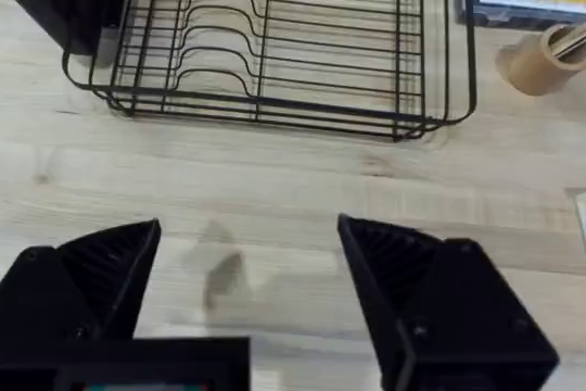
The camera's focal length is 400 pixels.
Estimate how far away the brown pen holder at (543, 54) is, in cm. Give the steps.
True span: about 6.9 cm
Edge pixels: (531, 36), (561, 87)
Span in the image = sqrt((561 - 531)^2 + (87 - 36)^2) = 59 px
Depth = focal length * true span / span in the image = 400 * 6.9 / 59 = 46.8 cm
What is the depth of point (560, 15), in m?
0.48
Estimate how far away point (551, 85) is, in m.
0.46
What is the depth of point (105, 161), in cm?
45.8
